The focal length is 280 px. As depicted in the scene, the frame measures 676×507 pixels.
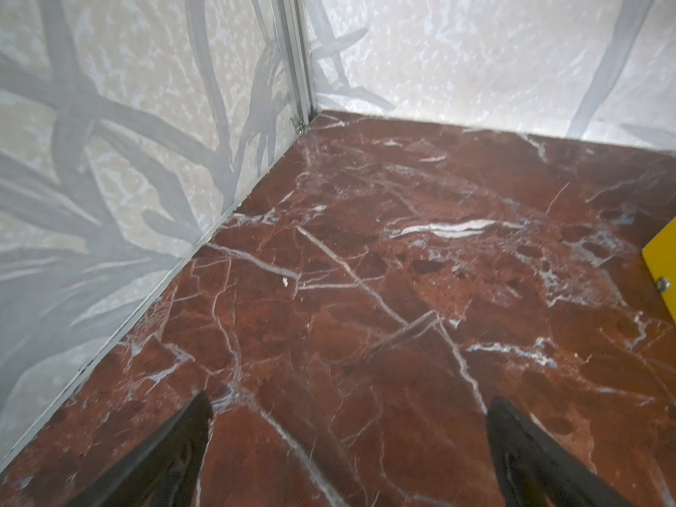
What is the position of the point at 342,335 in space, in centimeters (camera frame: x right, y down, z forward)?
(0.3, 5.6, 21.1)

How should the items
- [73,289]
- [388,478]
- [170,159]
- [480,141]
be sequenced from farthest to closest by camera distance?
1. [480,141]
2. [170,159]
3. [73,289]
4. [388,478]

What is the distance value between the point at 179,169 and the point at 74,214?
103mm

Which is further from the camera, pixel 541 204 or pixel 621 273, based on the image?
pixel 541 204

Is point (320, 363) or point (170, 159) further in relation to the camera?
point (170, 159)

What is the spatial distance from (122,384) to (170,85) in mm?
254

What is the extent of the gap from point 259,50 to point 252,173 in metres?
0.148

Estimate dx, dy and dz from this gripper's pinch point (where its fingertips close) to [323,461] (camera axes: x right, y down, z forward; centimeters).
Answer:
(-1.1, 6.1, 7.0)

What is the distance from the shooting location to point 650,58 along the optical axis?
0.966ft

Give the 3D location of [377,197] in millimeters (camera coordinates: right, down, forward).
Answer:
(42, -56, 303)

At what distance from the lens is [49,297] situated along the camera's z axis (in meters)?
0.235

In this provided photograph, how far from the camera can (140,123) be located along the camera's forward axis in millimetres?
268

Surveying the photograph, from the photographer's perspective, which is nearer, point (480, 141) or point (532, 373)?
point (532, 373)

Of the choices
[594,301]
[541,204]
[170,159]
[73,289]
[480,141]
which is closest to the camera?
[594,301]

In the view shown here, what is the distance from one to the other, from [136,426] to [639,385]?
318 millimetres

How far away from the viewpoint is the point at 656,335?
187mm

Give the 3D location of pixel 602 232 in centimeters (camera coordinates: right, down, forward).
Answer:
(23.6, -1.8, 24.5)

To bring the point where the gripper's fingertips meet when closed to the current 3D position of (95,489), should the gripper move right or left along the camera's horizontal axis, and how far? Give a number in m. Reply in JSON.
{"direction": "left", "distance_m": 0.053}

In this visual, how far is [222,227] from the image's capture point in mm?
298

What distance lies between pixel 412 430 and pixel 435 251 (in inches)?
5.36

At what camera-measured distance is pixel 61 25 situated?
0.681ft

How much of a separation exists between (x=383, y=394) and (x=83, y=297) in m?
0.265

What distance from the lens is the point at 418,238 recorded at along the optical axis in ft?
0.862

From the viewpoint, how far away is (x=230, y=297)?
243mm

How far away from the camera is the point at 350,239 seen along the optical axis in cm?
27.0

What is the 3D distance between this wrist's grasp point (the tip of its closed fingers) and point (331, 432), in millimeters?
94

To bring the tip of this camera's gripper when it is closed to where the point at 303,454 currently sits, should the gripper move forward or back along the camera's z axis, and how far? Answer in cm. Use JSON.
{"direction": "forward", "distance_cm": 7.4}
